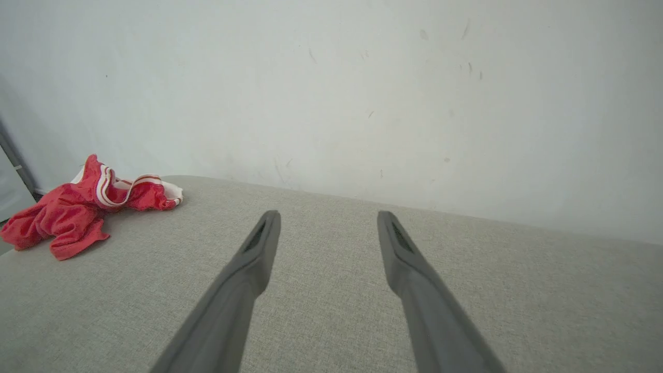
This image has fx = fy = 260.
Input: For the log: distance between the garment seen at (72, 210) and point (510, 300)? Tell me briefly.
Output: Somewhere around 22.0 inches.
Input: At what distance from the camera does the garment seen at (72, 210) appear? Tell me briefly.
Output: Close to 13.9 inches.
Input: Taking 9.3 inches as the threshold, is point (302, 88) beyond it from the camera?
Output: Yes.
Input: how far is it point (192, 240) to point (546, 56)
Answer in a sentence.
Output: The distance is about 22.6 inches.
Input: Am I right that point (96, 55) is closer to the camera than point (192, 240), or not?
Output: No.
